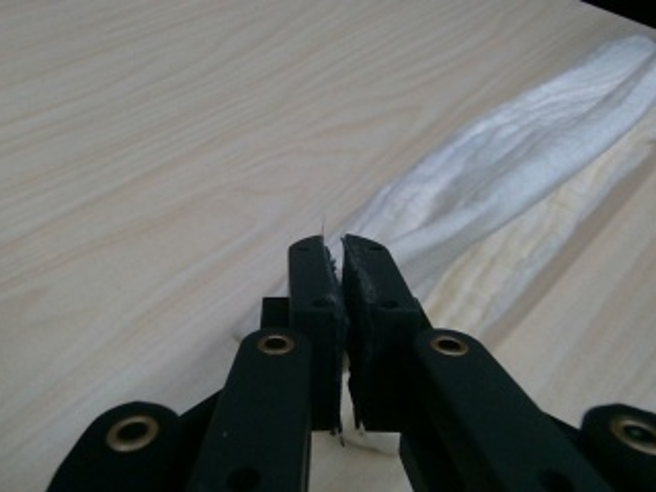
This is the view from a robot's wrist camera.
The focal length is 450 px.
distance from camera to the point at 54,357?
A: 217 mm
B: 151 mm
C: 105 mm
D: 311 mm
B
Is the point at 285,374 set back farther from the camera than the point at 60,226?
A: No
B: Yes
A
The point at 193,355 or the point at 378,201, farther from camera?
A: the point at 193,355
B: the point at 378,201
B
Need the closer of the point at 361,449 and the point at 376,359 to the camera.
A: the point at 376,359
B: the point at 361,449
A
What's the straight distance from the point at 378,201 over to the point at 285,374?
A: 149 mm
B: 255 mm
A
